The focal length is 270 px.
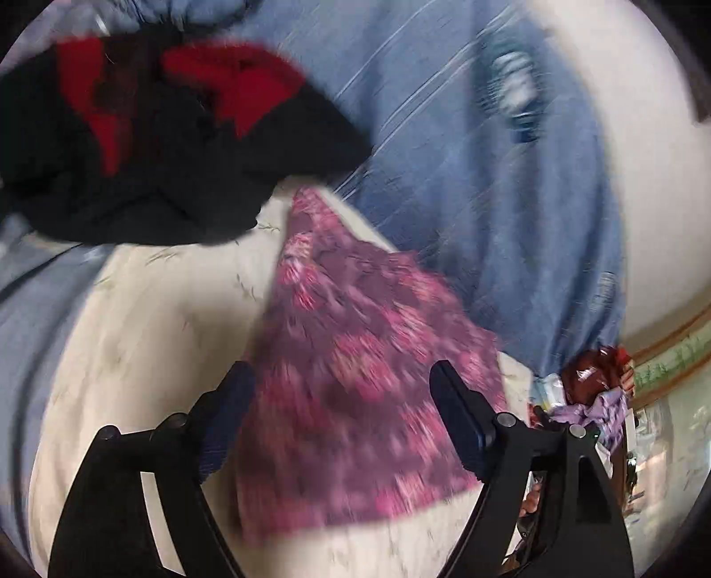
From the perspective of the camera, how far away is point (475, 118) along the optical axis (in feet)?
0.86

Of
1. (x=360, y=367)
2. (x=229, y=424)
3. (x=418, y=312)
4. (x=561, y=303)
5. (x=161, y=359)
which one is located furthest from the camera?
(x=561, y=303)

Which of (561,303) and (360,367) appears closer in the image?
(360,367)

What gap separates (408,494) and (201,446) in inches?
8.46

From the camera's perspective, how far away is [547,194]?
1.027 ft

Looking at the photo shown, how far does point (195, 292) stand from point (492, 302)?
433mm

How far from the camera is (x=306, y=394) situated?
17.2 centimetres

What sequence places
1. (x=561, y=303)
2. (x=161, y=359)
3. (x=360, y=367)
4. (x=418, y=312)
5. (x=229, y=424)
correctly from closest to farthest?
(x=229, y=424) < (x=161, y=359) < (x=360, y=367) < (x=418, y=312) < (x=561, y=303)

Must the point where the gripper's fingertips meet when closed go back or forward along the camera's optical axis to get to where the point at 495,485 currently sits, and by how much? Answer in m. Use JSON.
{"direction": "back", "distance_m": 0.085}

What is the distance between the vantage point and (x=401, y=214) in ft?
1.05

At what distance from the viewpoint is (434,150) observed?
0.28 m

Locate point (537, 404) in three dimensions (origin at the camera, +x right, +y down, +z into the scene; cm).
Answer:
(54.7, 31.9, 58.6)

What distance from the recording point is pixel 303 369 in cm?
17.8

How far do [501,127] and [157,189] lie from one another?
382 mm

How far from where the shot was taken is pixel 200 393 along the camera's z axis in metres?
0.14

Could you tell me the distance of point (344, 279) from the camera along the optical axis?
9.84 inches

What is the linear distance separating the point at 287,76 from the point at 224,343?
0.746 feet

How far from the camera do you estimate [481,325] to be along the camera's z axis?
0.45 m

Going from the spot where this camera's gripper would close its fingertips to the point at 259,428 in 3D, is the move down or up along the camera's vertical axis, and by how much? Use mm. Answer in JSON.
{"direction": "down", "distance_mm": 45}

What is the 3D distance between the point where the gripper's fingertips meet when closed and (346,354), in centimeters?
8.1

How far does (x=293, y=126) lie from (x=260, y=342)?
0.582 feet

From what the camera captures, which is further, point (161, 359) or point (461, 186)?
point (461, 186)

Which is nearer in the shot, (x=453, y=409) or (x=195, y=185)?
(x=453, y=409)

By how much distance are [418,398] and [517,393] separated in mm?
475

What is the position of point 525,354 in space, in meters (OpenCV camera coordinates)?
(0.427, 0.146, 0.531)

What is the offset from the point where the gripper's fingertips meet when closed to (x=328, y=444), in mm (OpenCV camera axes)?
(-11, 69, 36)

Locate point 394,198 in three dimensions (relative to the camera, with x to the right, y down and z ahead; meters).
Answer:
(0.059, -0.111, 0.308)
